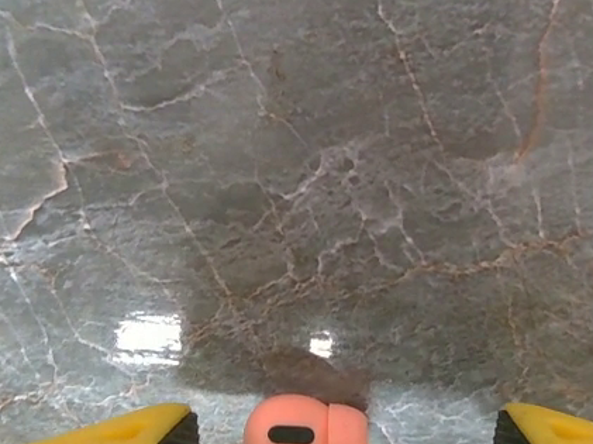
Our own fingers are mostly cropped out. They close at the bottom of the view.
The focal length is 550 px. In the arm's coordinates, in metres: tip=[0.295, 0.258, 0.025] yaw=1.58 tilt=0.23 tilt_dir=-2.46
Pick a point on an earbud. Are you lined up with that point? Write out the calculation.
Earbud: pixel (302, 440)
Going straight down, the gripper lands at: (345, 428)
Gap right in the picture ≈ -0.007 m
Gap up in the picture ≈ -0.001 m
Picture right, in the arm's axes = (cos(yaw), sin(yaw)) = (cos(1.58), sin(1.58)) = (-0.009, 1.000)
Picture up, in the arm's axes = (-sin(yaw), cos(yaw)) = (-1.000, -0.009)
Move = gap right · picture right + gap up · picture up = -0.007 · (-0.009, 1.000) + (-0.001) · (-1.000, -0.009) = (0.001, -0.007) m
Target = tip + move = (0.295, 0.258) + (0.001, -0.007) = (0.296, 0.251) m
Length of the move = √(0.001² + (-0.007)²) = 0.007 m
Lined up (within 0.02 m)? 0.007 < 0.02, so yes
